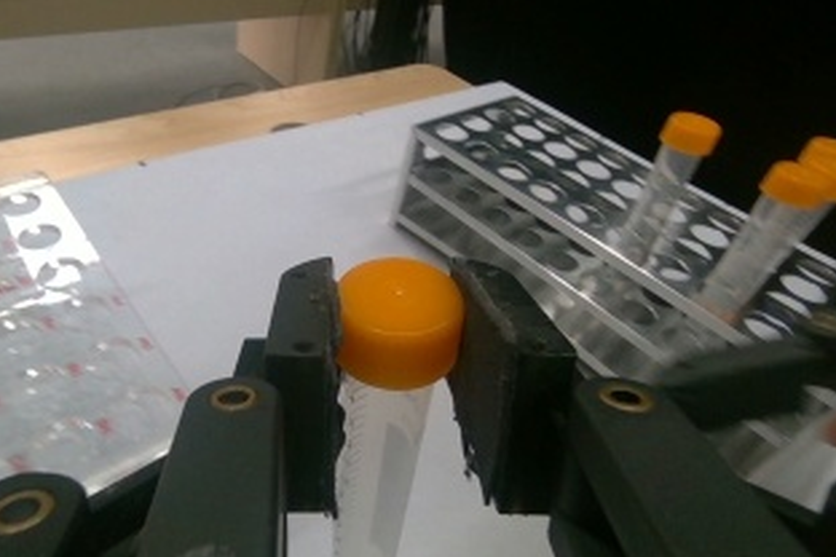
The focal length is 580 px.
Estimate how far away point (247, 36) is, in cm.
215.5
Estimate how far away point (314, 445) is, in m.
0.08
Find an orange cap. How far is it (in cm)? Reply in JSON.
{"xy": [400, 298], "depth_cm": 9.1}
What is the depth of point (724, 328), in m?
0.25
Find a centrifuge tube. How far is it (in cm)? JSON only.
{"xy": [689, 135], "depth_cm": 25.4}
